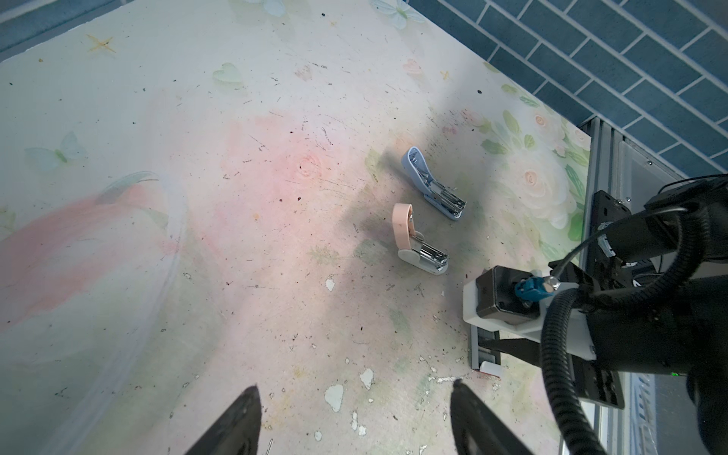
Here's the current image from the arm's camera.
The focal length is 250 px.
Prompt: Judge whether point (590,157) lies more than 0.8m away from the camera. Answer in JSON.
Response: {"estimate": false}

